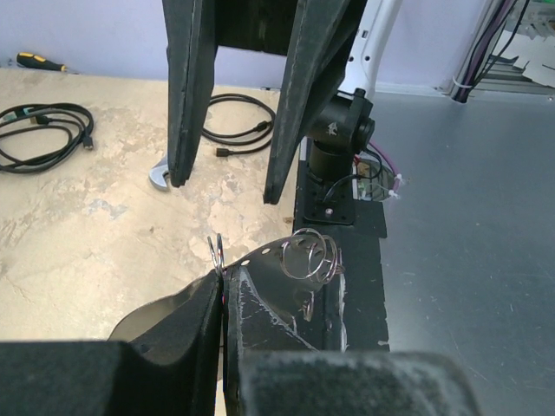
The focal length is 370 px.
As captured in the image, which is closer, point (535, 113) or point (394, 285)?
point (394, 285)

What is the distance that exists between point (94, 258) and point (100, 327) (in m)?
0.10

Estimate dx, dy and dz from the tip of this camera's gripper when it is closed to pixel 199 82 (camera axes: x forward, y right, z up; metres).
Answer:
(-0.026, -0.006, 0.067)

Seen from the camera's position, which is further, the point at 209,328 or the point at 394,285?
the point at 394,285

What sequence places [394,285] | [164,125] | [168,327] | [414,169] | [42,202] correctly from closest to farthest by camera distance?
1. [168,327]
2. [394,285]
3. [42,202]
4. [414,169]
5. [164,125]

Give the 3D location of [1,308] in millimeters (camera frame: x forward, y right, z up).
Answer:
(401, -319, -116)

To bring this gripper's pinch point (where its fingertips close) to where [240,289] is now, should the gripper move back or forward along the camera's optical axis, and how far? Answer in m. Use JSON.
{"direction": "back", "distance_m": 0.028}

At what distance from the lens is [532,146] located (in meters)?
0.66

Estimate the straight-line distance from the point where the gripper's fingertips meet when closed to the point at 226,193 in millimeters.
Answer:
405

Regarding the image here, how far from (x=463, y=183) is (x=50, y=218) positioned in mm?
607

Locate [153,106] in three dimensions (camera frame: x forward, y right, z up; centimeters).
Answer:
(68.6, -23.4, 19.2)

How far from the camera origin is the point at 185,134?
0.11m

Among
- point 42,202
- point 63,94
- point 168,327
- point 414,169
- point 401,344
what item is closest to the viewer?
point 168,327

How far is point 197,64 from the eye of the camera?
11.4cm

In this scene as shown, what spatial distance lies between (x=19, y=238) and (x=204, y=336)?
0.50 meters

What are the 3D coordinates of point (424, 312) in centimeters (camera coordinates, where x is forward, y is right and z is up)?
(43.6, 16.7, -12.0)

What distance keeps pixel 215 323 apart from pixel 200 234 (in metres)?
0.40

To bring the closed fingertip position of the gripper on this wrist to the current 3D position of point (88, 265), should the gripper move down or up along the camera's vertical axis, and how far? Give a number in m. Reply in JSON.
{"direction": "down", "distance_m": 0.047}

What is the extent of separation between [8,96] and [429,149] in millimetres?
787

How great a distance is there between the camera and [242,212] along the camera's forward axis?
20.62 inches

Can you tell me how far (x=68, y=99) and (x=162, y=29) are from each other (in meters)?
0.23

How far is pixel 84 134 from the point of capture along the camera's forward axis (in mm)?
600

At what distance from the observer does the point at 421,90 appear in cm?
76.0

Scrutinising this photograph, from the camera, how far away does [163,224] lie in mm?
500

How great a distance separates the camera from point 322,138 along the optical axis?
1.562 ft

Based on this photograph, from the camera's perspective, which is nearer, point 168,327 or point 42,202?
point 168,327

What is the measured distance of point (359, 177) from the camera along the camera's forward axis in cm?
55.5
